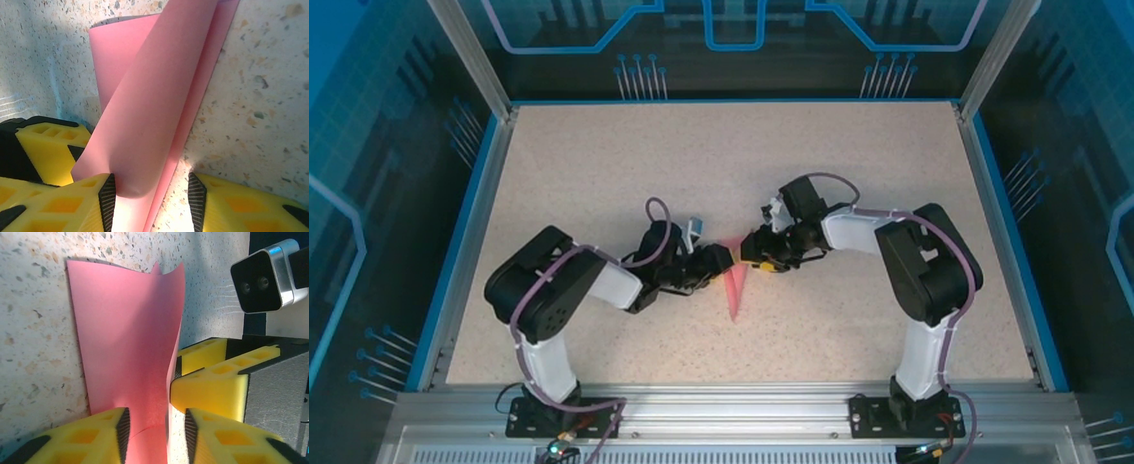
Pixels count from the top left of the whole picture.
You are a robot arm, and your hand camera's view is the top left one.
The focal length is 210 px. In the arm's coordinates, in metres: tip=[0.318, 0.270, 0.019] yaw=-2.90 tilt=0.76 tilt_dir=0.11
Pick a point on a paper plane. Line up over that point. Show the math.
Paper plane: pixel (155, 93)
Going straight down, the gripper lands at: (159, 178)
Offset right in the picture ≈ -0.001 m
Offset up in the picture ≈ 0.042 m
Picture right, in the arm's axes = (cos(yaw), sin(yaw)) = (cos(-2.90), sin(-2.90)) = (-0.971, -0.239)
Picture up, in the arm's axes = (-sin(yaw), cos(yaw)) = (0.239, -0.971)
Move = offset right · picture right + offset up · picture up = -0.001 · (-0.971, -0.239) + 0.042 · (0.239, -0.971) = (0.011, -0.041) m
Goal = tip + move = (0.318, 0.270) + (0.011, -0.041) = (0.329, 0.229) m
Distance to move = √(0.011² + (-0.041)²) = 0.042 m
Lined up before the move (within 0.02 m)? 0.042 ≥ 0.02, so no
